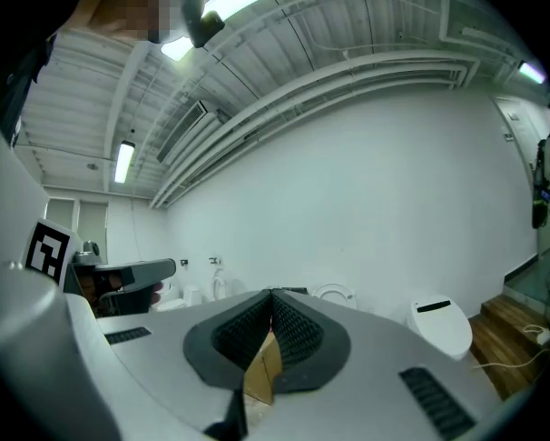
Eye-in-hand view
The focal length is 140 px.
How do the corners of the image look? Dark, with fisheye-style vignetting
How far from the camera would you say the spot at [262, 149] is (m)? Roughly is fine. 1.7
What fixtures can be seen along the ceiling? Pipes, strip lights and a long vent-like unit
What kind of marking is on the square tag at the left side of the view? A black and white blocky marker pattern
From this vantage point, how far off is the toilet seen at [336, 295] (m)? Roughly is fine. 0.9
